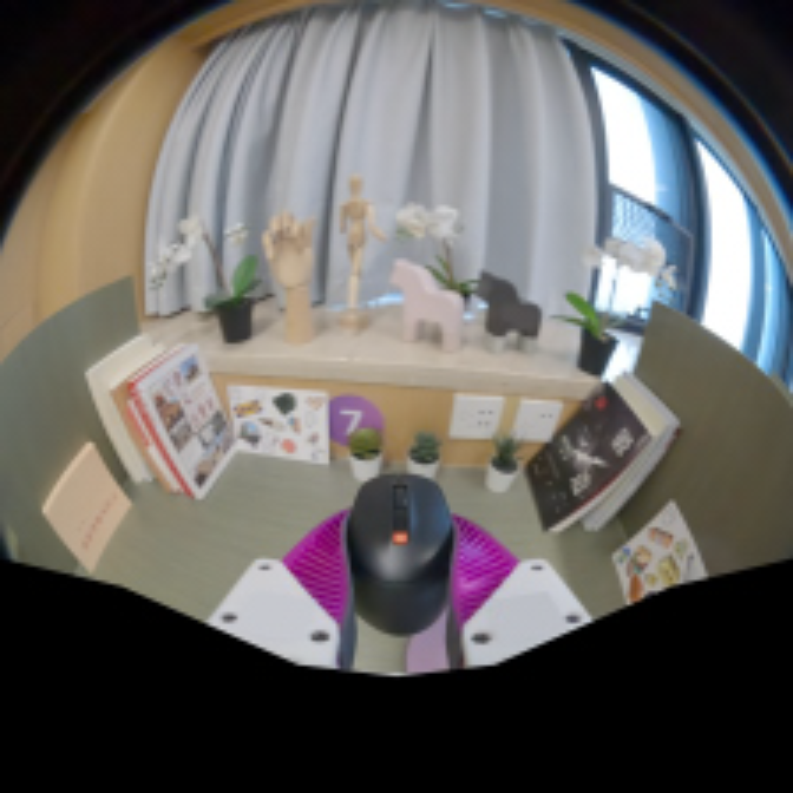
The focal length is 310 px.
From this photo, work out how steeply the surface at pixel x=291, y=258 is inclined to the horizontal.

83 degrees.

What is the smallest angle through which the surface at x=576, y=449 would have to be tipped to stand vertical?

27 degrees.

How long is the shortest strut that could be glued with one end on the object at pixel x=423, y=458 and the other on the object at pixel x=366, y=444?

0.048 metres.

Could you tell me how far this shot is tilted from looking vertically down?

60 degrees.

